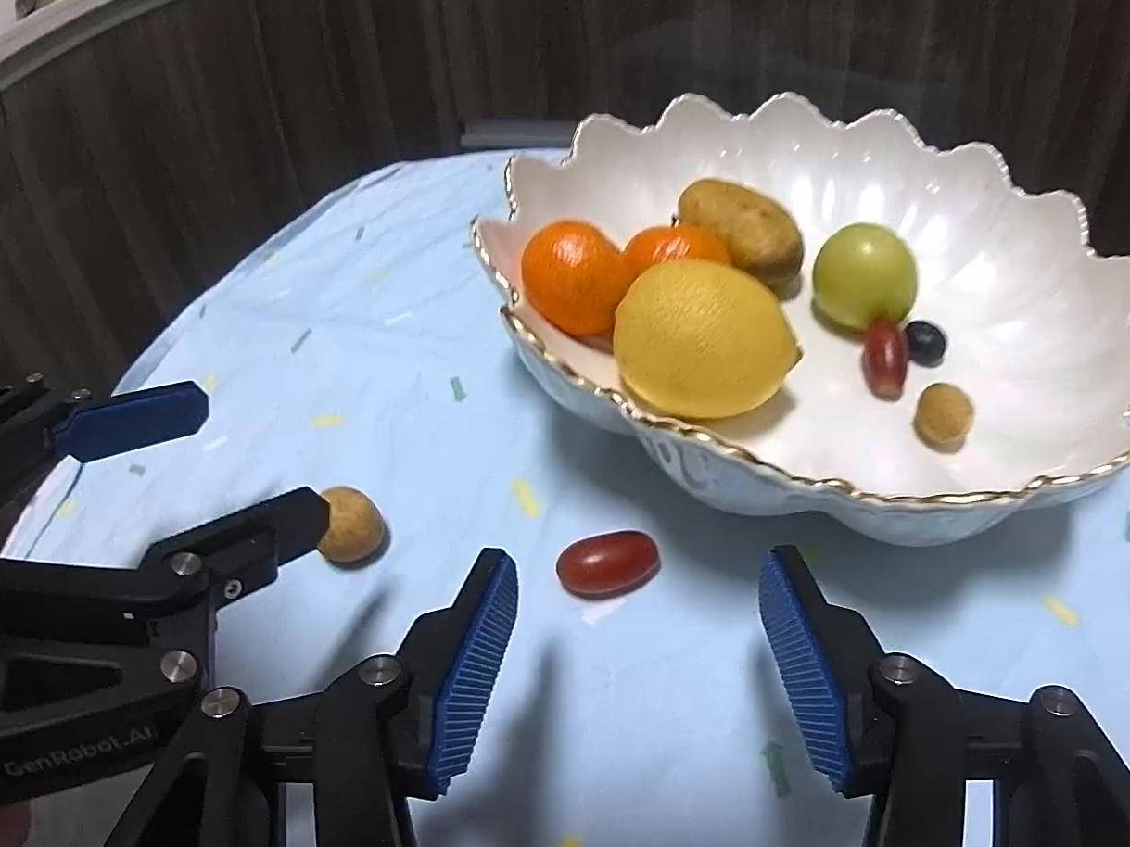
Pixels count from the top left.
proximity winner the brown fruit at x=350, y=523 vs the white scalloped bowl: The brown fruit
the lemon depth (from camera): 17.5 cm
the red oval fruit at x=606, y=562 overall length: 3.1 cm
